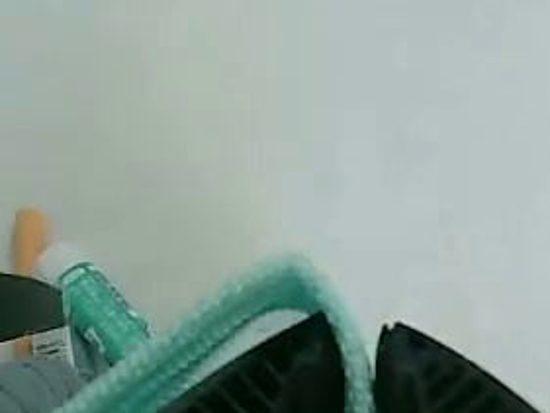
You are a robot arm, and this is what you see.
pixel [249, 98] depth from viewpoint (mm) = 341
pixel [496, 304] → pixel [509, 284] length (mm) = 8
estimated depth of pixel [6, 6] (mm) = 374
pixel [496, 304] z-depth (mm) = 304
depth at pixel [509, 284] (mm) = 304
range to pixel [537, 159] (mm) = 309
